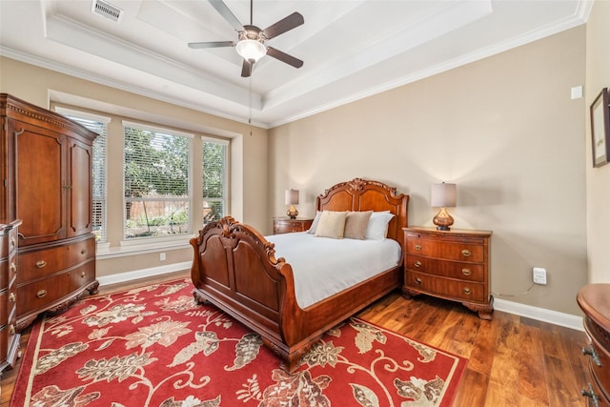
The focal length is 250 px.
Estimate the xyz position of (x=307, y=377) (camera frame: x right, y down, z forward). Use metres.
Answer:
(0.02, 1.19, 1.70)

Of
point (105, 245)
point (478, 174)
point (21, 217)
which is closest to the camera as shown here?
point (21, 217)

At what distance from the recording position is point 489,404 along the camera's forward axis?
58.3 inches

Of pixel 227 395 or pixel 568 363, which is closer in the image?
pixel 227 395

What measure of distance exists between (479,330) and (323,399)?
1738 millimetres

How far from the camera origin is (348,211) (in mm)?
3979

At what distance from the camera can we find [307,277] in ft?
6.53

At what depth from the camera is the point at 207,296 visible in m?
2.76

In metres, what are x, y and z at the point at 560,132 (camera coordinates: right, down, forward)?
(2.53, -0.70, 2.46)

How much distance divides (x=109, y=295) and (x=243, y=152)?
328 cm

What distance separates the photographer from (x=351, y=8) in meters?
2.61

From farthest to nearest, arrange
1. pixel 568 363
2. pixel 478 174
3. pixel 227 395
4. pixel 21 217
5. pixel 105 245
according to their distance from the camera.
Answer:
pixel 105 245 → pixel 478 174 → pixel 21 217 → pixel 568 363 → pixel 227 395

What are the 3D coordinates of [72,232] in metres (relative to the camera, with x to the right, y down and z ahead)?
(-2.66, 0.33, 2.85)

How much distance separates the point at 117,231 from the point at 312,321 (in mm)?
3675

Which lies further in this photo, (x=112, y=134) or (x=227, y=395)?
(x=112, y=134)

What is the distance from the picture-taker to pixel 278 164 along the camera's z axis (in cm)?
548

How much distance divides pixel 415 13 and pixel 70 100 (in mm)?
4492

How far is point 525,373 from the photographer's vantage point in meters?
1.74

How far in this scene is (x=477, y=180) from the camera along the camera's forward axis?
2949 mm

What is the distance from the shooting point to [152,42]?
3.14 m

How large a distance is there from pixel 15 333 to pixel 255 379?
7.04ft

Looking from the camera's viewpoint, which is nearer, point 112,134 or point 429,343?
point 429,343

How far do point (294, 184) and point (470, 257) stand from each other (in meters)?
3.36
